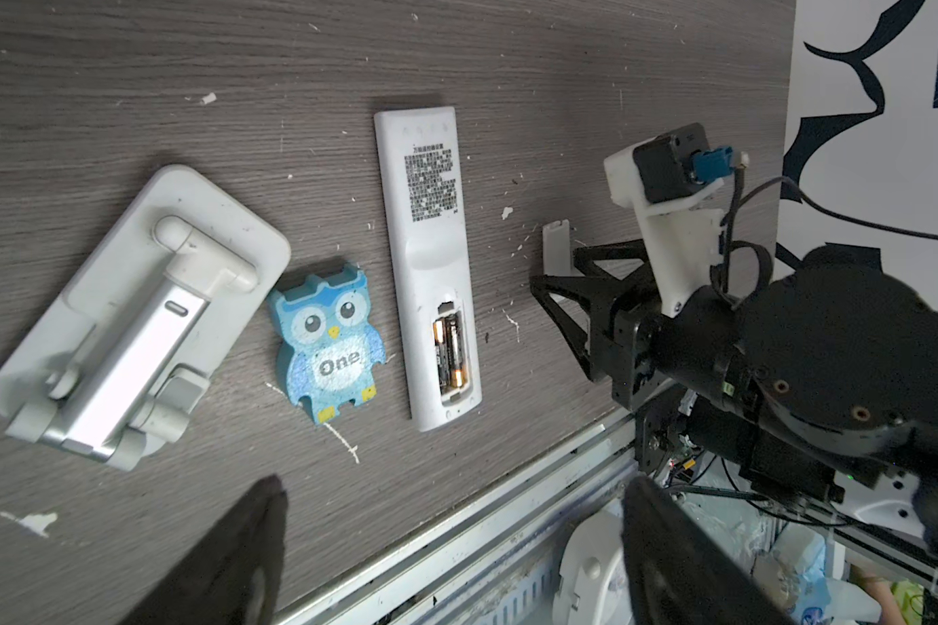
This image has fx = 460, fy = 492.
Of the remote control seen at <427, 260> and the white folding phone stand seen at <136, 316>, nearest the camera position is the white folding phone stand.
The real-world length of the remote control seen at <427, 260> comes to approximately 6.9 inches.
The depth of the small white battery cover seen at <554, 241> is 14.1 inches.
